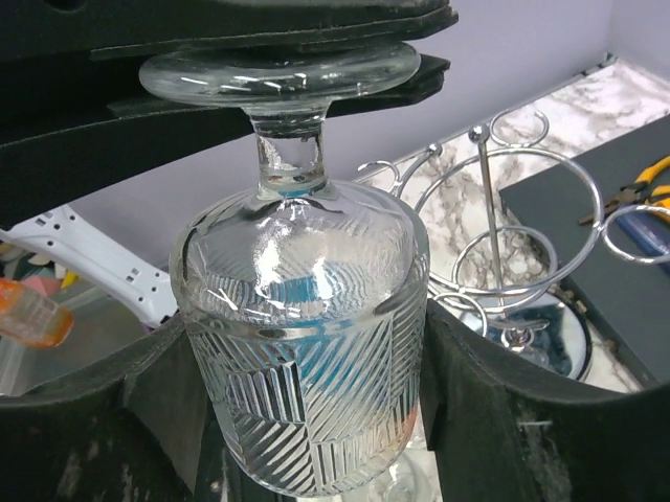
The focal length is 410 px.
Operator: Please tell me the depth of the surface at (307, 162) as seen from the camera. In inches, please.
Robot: 3.7 inches
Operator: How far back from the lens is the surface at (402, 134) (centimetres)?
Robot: 76.6 centimetres
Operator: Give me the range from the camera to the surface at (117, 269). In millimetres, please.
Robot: 463 millimetres
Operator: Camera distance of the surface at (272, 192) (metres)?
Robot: 0.098 metres
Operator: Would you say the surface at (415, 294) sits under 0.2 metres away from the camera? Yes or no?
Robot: Yes
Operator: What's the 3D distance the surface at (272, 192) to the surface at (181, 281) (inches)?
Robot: 1.2 inches
